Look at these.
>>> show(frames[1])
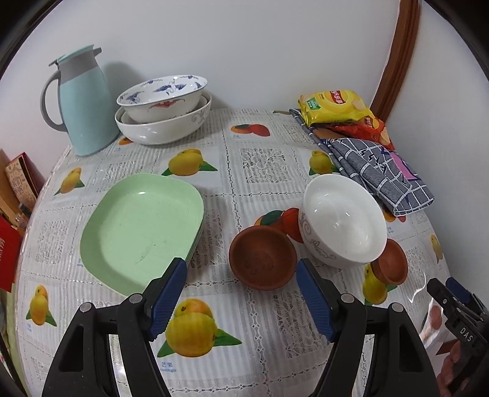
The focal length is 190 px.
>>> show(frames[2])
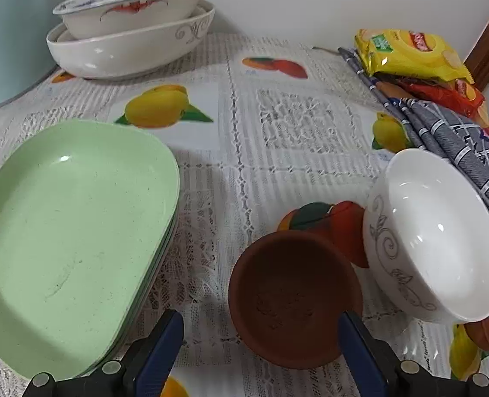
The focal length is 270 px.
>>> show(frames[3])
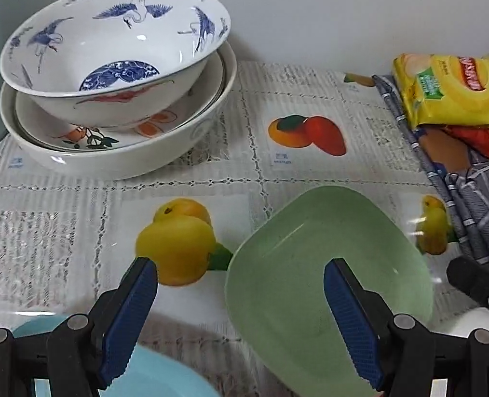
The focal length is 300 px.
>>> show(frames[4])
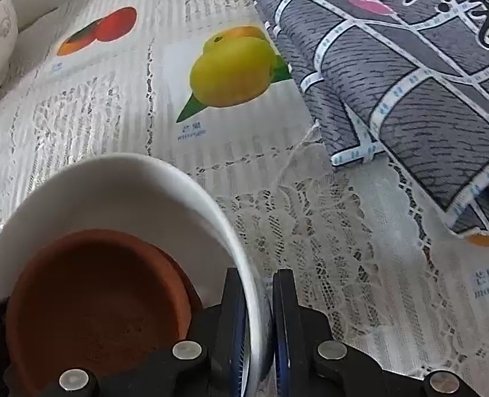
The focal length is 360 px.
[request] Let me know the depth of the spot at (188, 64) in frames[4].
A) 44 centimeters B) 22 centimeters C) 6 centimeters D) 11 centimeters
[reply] B
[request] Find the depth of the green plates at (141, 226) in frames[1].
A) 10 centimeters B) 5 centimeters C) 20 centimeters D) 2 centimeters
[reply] C
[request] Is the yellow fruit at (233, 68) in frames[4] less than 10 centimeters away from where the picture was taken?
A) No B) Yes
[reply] A
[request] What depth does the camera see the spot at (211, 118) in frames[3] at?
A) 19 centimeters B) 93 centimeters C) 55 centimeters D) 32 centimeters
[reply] A
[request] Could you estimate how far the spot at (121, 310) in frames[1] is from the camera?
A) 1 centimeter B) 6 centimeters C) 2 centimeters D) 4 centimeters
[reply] B
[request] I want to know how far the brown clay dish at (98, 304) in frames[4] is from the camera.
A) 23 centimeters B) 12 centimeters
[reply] B
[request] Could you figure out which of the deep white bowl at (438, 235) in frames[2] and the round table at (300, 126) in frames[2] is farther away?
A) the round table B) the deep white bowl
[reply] A
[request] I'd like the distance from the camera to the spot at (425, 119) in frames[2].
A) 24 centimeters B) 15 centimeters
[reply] A
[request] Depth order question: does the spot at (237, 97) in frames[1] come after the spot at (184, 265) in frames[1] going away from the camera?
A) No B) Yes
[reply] B
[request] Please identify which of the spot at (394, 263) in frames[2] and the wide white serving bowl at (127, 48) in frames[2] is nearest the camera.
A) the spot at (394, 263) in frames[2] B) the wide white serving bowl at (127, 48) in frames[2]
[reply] A
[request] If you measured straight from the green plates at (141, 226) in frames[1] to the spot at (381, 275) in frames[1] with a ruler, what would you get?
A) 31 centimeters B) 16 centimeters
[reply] A
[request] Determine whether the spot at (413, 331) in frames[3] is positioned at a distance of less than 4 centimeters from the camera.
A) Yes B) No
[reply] B
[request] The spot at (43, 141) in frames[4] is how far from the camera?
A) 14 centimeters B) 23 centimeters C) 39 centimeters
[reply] B
